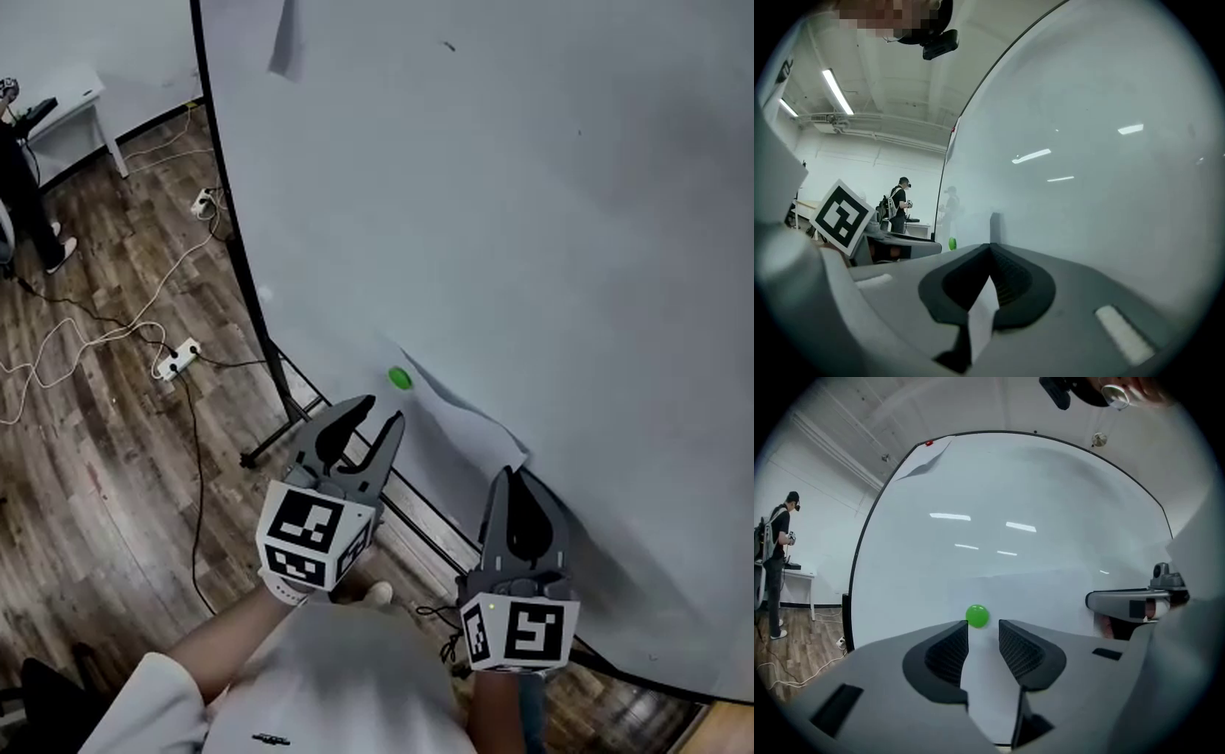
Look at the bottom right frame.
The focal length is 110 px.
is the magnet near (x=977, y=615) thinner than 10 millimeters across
Nope.
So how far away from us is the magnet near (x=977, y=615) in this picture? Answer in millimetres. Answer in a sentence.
From the lens, the magnet near (x=977, y=615) is about 137 millimeters away.
